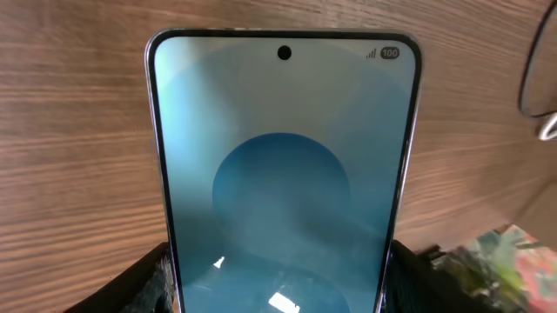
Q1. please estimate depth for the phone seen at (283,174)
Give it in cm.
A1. 8.2 centimetres.

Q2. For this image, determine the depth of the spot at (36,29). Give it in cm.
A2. 8.5 centimetres.

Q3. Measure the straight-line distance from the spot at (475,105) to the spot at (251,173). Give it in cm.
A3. 24.8 centimetres.

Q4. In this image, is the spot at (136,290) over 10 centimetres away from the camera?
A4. Nope.

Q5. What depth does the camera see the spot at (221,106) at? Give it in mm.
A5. 75 millimetres.

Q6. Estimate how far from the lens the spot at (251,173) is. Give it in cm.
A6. 8.2 centimetres.

